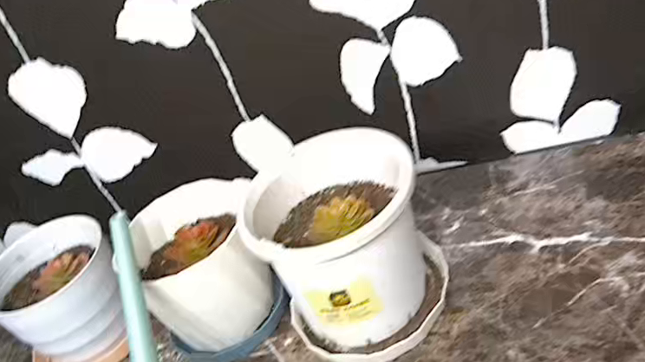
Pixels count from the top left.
Please tell me how long the round white pot at x=353, y=280 is. [millimeters] Use a full sentence.
The length of the round white pot at x=353, y=280 is about 196 mm.

220 mm wide hole, the round white pot at x=353, y=280 pass or not
True or false?
True.

